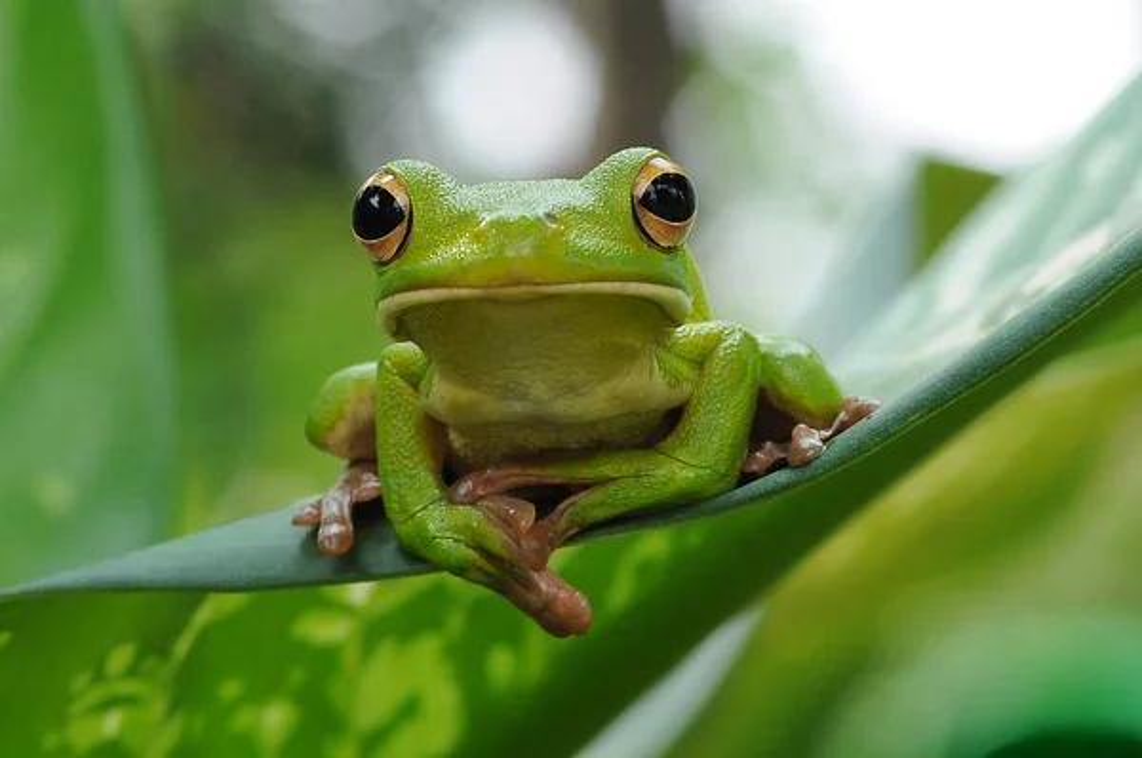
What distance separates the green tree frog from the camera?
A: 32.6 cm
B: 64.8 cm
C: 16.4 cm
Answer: C
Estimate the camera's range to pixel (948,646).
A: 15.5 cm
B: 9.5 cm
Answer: A
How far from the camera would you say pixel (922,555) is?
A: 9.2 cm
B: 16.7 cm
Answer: B
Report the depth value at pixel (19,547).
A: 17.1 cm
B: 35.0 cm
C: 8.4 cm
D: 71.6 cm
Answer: A
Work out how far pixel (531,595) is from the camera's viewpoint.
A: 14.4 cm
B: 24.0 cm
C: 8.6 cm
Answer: A
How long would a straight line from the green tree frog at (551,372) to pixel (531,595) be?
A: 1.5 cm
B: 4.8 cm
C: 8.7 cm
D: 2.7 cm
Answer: D
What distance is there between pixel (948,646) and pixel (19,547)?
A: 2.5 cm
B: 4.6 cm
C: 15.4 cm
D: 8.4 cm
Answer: D
